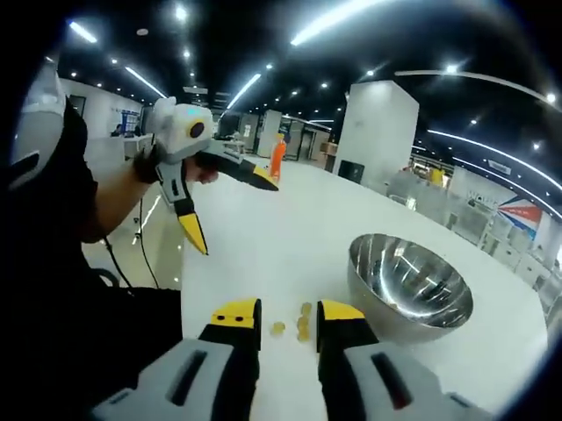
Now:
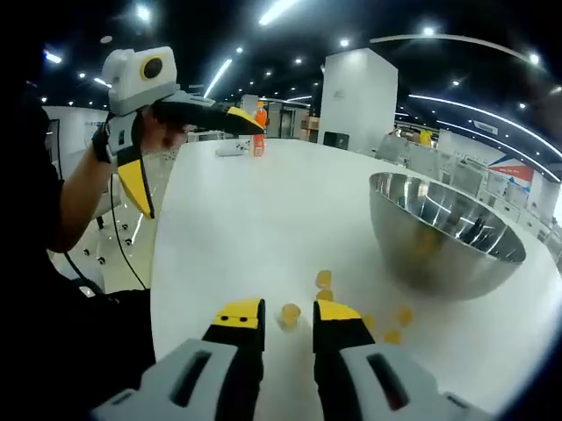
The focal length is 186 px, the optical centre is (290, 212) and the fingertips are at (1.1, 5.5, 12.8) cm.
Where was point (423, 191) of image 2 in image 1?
[399, 252]
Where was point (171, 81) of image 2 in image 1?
[209, 136]
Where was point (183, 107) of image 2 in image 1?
[218, 158]
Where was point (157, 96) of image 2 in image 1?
[198, 149]
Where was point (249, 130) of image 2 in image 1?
[269, 186]
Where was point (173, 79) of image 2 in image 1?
[208, 135]
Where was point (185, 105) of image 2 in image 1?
[220, 158]
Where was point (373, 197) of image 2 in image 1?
[348, 260]
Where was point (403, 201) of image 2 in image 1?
[380, 260]
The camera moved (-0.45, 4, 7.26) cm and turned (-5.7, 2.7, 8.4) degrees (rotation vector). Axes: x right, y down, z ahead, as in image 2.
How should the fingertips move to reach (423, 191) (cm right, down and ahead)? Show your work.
Same point in image 1: (399, 252)
Lens distortion: too large to triangulate
Estimated depth ≈ 19.9 cm
Right of the camera ≈ 17.7 cm
Down from the camera ≈ -2.7 cm
Offset = (right, down, depth) − fingertips = (17.7, -2.7, 19.9) − (1.1, 5.5, 12.8) = (16.6, -8.2, 7.1) cm
Would the fingertips close on that exact spot? no
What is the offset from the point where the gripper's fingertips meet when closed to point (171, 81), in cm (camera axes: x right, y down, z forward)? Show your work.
Same point in image 1: (209, 136)
Lens distortion: too large to triangulate
Estimated depth ≈ 13.6 cm
Right of the camera ≈ -13.3 cm
Down from the camera ≈ -14.7 cm
Offset = (right, down, depth) − fingertips = (-13.3, -14.7, 13.6) − (1.1, 5.5, 12.8) = (-14.4, -20.2, 0.8) cm
Would the fingertips close on that exact spot? no
